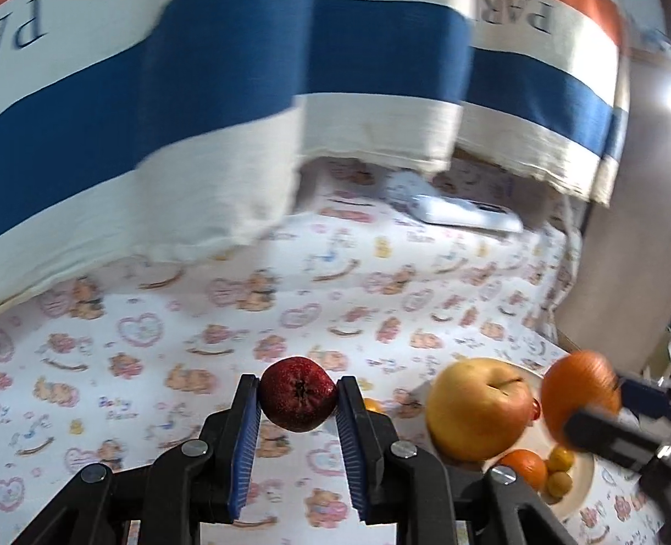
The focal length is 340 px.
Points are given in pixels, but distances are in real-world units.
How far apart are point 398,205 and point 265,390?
272 mm

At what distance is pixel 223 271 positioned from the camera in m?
0.232

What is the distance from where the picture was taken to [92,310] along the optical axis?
199 millimetres

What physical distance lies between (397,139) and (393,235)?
10.8cm

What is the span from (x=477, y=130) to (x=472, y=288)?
18.2 cm

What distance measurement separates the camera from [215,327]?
251 mm

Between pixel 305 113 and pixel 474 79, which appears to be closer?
pixel 305 113

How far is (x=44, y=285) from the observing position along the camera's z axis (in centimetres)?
14.0

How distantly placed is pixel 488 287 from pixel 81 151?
433 mm

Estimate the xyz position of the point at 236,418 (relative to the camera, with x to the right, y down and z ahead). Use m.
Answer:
(-0.028, 0.042, 0.087)

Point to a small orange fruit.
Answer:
(370,405)

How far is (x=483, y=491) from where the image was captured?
0.063m

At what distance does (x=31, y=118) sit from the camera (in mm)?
106

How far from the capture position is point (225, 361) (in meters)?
0.284

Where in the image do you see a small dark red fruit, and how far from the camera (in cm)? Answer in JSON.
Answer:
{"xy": [299, 394], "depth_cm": 10.8}

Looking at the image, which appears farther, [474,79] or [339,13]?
[474,79]

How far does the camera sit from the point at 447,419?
22.0 cm

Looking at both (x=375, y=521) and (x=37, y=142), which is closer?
(x=375, y=521)

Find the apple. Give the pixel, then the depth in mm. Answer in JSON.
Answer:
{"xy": [480, 407], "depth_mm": 206}

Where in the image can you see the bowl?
(576, 486)

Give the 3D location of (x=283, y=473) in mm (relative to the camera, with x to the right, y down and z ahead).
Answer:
(-35, 147, 214)
